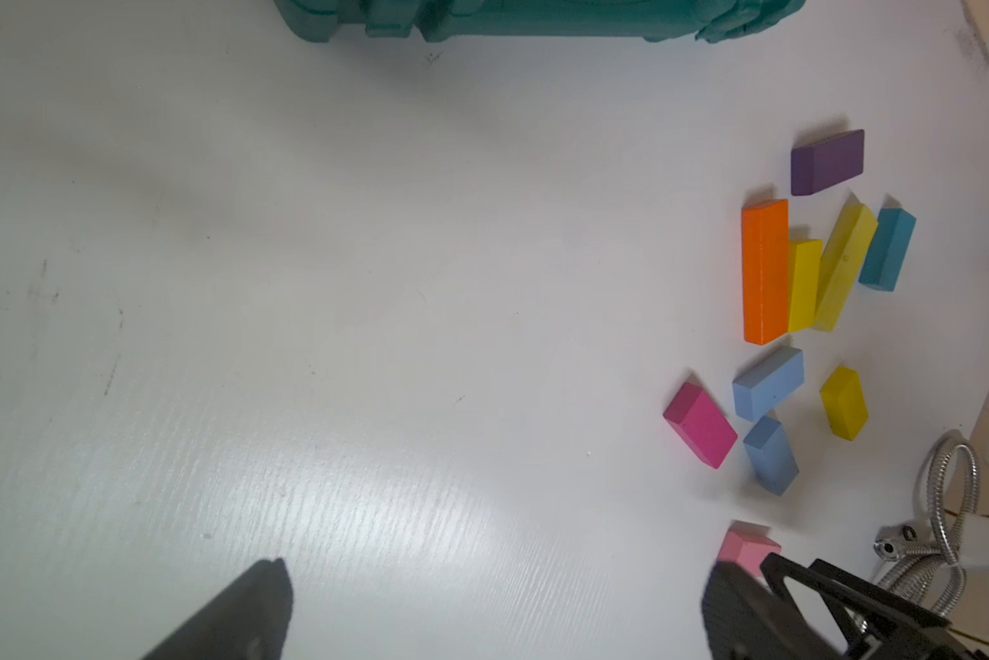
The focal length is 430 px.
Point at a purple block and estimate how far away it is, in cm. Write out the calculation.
Position in the image: (828, 162)
Opposite edges: (819, 140), (835, 184)
Size in pixels = √((835 - 819)² + (184 - 140)²) = 47 px
Real size ≈ 3.2 cm
Depth = focal length × real size / size in pixels = 430 × 3.2 / 47 = 29.3 cm
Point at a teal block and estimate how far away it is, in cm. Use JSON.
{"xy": [887, 249], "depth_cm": 35.1}
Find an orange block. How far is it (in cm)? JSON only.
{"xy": [763, 279], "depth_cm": 28.8}
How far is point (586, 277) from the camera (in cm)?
24.1
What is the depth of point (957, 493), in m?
0.531
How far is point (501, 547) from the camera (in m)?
0.253
